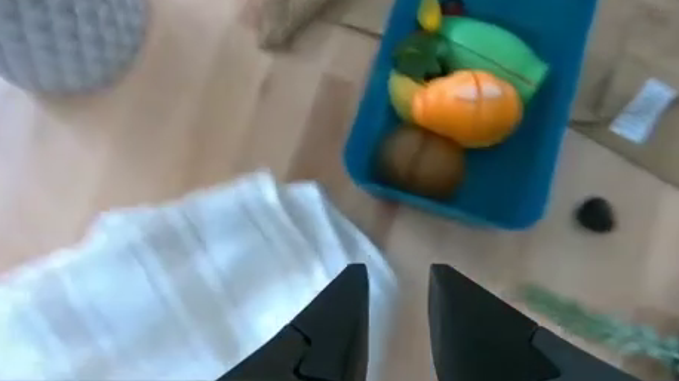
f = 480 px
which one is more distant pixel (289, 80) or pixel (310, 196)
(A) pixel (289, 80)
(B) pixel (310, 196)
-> A
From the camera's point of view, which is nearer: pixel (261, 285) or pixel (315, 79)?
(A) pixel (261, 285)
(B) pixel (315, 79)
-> A
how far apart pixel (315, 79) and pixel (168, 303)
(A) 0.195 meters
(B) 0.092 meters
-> A
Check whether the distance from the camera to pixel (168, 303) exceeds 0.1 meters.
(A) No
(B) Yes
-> B
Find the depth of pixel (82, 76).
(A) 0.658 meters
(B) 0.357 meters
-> B
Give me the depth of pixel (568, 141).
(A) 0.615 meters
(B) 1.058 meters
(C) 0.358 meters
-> C
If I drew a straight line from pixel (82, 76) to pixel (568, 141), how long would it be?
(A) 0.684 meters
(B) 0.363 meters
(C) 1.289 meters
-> B
